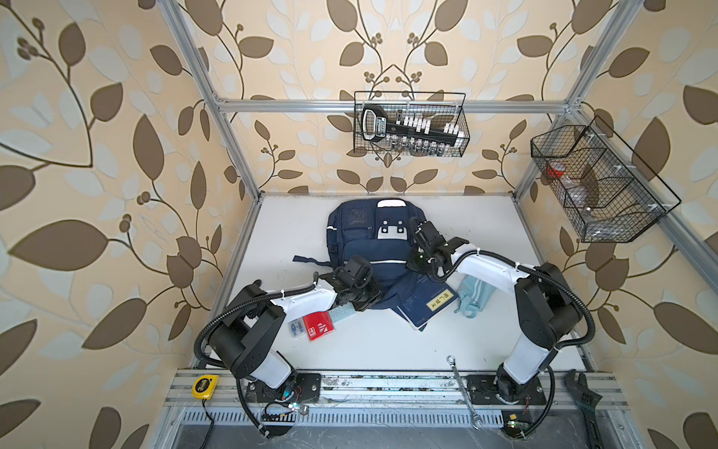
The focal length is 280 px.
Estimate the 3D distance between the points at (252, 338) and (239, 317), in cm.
4.7
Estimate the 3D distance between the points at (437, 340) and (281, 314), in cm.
58.3
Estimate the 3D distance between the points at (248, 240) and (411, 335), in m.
0.718
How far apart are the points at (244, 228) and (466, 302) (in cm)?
93.0
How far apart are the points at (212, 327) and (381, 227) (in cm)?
71.4
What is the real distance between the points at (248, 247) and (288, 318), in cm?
65.0
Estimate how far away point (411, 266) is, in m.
0.839
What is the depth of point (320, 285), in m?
0.622
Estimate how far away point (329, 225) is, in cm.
107.4
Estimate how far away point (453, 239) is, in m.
0.710
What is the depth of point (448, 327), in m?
0.871
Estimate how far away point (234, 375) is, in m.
0.438
